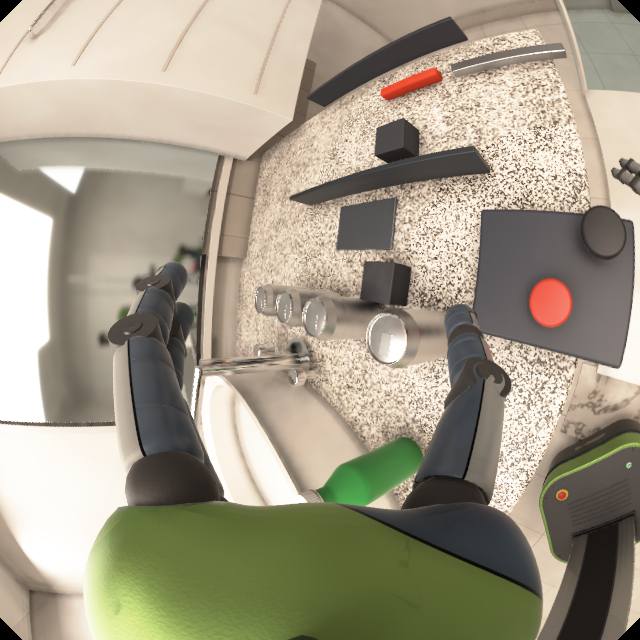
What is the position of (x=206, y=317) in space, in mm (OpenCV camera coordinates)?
(-389, -9, 847)

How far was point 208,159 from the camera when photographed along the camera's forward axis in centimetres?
72.8

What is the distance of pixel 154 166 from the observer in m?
0.628

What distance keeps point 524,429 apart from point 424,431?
15.2cm

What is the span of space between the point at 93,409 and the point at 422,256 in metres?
1.051

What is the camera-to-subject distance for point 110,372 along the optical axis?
26.27 inches

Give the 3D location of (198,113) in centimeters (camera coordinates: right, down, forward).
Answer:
(-31.6, -53.7, 48.4)

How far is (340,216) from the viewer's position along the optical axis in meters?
0.493

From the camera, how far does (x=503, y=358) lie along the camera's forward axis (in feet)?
0.859

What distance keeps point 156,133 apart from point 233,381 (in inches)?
30.72

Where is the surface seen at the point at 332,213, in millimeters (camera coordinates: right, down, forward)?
(26, -224, 523)

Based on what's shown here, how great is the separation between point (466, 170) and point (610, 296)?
0.236 meters

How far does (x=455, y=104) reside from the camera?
0.903ft

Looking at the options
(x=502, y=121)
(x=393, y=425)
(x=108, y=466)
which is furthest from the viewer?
(x=108, y=466)

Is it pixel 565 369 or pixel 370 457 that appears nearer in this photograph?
pixel 565 369

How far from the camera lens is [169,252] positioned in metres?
0.732

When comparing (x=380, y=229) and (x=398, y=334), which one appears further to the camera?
(x=380, y=229)

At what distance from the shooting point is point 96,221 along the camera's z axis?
56.1 cm

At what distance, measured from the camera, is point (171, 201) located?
69.6 centimetres

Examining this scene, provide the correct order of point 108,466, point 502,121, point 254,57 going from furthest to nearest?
point 108,466 > point 254,57 > point 502,121

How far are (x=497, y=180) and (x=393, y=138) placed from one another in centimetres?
17.3

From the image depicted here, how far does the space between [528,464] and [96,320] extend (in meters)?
1.054
